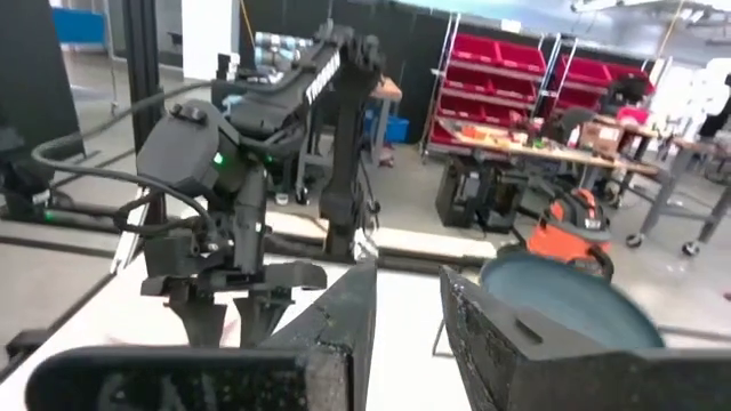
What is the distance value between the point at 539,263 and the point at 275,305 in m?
0.317

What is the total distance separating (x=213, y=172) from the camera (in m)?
0.305

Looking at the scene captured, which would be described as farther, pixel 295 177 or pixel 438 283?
pixel 295 177

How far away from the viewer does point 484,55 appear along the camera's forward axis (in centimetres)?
421.8

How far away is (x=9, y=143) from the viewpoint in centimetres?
61.5

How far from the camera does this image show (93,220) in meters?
0.722

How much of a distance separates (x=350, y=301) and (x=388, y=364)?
49.3 centimetres

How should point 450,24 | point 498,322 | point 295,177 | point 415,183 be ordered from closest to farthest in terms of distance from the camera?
point 498,322
point 295,177
point 415,183
point 450,24

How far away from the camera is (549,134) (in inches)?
128.88

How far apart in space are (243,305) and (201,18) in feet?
14.032

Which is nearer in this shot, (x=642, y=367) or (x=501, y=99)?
(x=642, y=367)

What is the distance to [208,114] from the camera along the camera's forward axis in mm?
307

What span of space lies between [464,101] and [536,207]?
5.094 feet

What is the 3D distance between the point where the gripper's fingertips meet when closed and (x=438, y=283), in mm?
648

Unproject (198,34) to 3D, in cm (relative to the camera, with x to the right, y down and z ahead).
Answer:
(-174.1, -178.7, 379.3)

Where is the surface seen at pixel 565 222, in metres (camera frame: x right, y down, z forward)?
(1.231, 0.086, 2.284)

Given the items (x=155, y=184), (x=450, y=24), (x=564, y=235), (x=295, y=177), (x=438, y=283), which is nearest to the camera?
(x=155, y=184)

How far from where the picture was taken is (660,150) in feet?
10.470

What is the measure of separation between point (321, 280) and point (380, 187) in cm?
318.6

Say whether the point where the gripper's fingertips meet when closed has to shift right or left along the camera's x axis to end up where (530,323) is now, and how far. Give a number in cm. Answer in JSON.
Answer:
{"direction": "right", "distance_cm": 1.9}

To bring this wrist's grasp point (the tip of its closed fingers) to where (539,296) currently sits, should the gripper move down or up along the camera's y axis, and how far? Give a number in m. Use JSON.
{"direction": "down", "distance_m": 0.084}

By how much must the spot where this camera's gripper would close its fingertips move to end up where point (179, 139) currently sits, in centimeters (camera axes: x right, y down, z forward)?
(-16.0, -7.3, 18.5)

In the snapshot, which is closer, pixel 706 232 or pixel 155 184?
pixel 155 184

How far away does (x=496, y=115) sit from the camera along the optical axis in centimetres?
432.8

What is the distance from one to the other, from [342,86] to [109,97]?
14.431 ft

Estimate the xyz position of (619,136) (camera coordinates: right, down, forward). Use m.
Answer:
(2.211, -0.628, 3.219)

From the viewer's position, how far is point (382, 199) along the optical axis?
3267mm
